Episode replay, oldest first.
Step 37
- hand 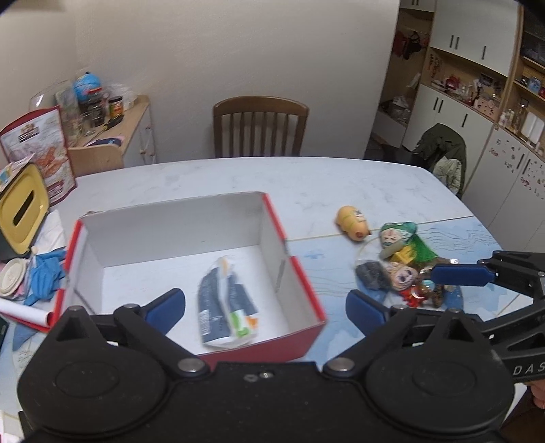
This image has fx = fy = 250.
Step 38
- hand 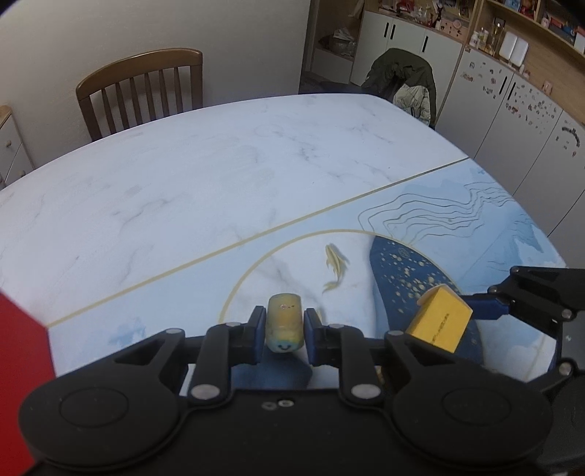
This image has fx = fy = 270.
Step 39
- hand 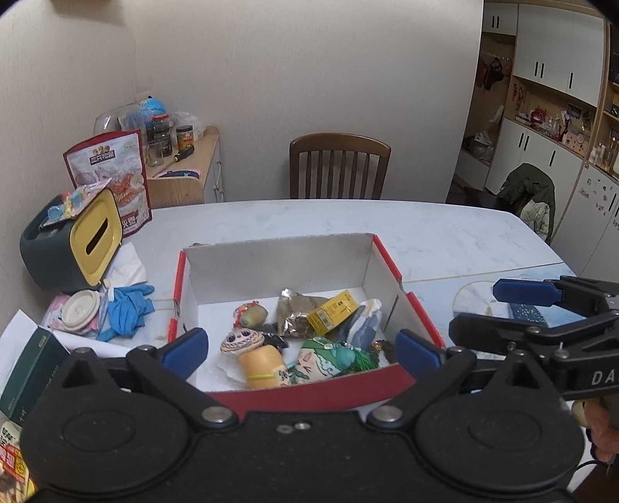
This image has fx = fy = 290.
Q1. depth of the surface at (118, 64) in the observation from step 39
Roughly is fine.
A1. The distance between the lens and the surface at (118, 64) in the observation from step 39 is 66 cm.

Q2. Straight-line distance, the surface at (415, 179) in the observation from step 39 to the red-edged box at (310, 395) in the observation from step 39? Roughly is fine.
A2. The surface at (415, 179) in the observation from step 39 and the red-edged box at (310, 395) in the observation from step 39 are 145 cm apart.

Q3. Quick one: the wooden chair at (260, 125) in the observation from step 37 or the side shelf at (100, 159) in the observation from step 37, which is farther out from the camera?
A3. Of the side shelf at (100, 159) in the observation from step 37 and the wooden chair at (260, 125) in the observation from step 37, the camera is farther from the wooden chair.

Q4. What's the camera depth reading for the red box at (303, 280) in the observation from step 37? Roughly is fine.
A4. The image puts the red box at (303, 280) in the observation from step 37 at a depth of 26 cm.

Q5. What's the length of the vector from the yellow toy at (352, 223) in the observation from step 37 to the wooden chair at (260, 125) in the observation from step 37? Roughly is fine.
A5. In the real scene, the yellow toy at (352, 223) in the observation from step 37 and the wooden chair at (260, 125) in the observation from step 37 are separated by 90 cm, point to point.

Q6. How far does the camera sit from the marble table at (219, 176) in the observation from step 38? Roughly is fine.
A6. The z-distance from the camera to the marble table at (219, 176) in the observation from step 38 is 30 cm.

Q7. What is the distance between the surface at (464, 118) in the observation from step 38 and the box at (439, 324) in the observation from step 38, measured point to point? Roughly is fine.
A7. The Euclidean distance from the surface at (464, 118) in the observation from step 38 to the box at (439, 324) in the observation from step 38 measures 203 cm.

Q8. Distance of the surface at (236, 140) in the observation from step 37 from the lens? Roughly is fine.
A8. Relative to the camera, the surface at (236, 140) in the observation from step 37 sits at a depth of 117 cm.

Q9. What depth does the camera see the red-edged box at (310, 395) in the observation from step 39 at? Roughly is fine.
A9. The red-edged box at (310, 395) in the observation from step 39 has a depth from the camera of 25 cm.

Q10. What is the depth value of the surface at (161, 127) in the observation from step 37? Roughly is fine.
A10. The camera's distance to the surface at (161, 127) in the observation from step 37 comes out to 109 cm.

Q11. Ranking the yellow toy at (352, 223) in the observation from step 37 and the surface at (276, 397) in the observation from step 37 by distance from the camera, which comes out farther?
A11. Between the surface at (276, 397) in the observation from step 37 and the yellow toy at (352, 223) in the observation from step 37, the one that lies farther from the camera is the yellow toy at (352, 223) in the observation from step 37.

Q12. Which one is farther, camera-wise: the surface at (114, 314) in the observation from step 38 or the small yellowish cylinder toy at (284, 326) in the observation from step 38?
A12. Of the two, the surface at (114, 314) in the observation from step 38 and the small yellowish cylinder toy at (284, 326) in the observation from step 38, the farther is the surface at (114, 314) in the observation from step 38.

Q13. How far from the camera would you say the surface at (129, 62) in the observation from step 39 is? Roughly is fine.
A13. In camera coordinates, the surface at (129, 62) in the observation from step 39 has a depth of 74 cm.

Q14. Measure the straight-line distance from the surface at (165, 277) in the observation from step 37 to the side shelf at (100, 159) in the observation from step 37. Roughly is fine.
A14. The real-world distance between the surface at (165, 277) in the observation from step 37 and the side shelf at (100, 159) in the observation from step 37 is approximately 43 cm.

